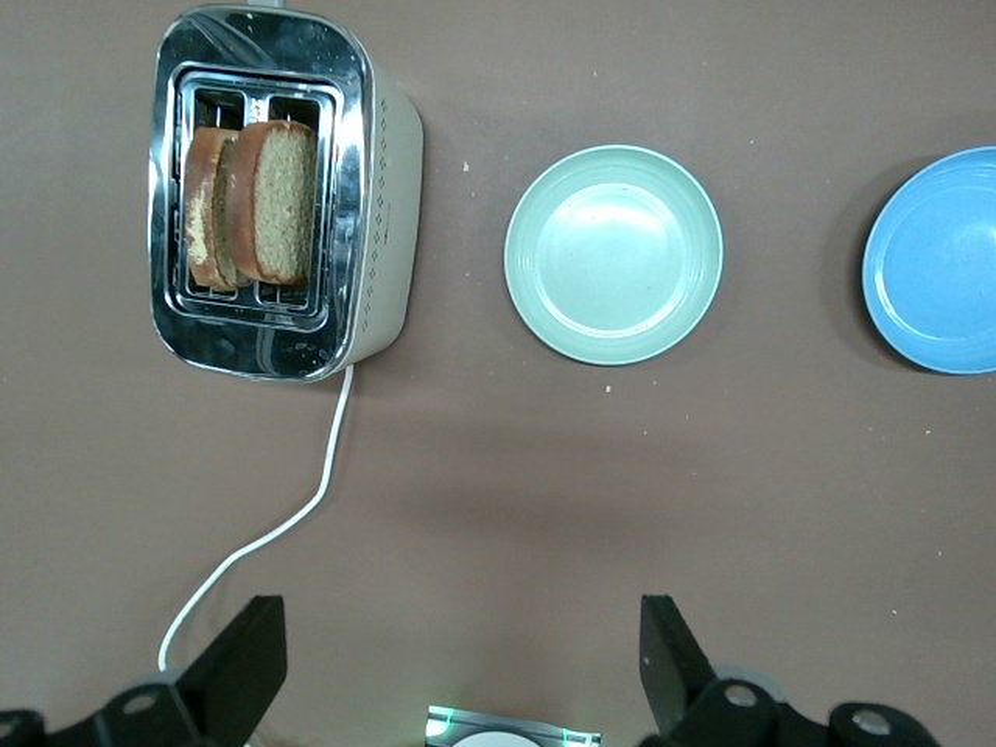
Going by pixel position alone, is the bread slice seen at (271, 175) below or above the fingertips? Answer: above
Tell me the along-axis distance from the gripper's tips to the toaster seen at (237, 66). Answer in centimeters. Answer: 25.4
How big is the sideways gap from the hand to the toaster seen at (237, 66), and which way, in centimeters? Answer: left by 16.6
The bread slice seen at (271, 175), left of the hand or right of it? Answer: left
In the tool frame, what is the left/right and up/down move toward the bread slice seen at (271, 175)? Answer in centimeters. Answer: left by 13.8 and up by 17.3
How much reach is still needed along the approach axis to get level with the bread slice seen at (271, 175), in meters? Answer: 0.235
